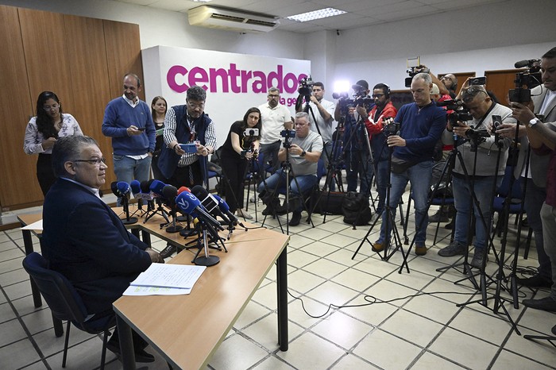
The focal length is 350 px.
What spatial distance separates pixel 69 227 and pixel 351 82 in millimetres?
7676

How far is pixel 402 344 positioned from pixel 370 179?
2.60m

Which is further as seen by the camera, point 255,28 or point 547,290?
point 255,28

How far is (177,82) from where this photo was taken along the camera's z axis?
546 cm

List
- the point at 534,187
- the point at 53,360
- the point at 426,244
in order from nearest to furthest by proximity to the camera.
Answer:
1. the point at 53,360
2. the point at 534,187
3. the point at 426,244

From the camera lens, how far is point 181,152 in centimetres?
313

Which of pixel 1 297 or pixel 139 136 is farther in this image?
pixel 139 136

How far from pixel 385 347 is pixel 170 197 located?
1569 millimetres

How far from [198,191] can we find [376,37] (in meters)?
7.00

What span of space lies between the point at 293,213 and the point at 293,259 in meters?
1.12

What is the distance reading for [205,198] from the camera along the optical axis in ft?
6.50

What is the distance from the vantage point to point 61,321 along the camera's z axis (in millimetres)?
2307

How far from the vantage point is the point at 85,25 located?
4777 mm

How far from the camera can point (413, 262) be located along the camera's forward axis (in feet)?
10.7

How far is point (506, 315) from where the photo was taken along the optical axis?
2398mm

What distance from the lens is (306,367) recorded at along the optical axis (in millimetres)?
1964

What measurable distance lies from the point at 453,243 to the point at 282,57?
19.6ft

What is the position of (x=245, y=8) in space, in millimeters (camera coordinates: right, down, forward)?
(-541, -2975, 5957)

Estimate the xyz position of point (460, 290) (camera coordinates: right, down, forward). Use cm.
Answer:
(142, 82, 276)

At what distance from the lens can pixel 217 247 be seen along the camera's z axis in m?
1.96

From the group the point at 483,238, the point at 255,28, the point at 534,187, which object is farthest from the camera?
the point at 255,28

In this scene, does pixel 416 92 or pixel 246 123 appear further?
pixel 246 123

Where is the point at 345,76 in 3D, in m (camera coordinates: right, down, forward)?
(1.60, -2.55, 8.33)
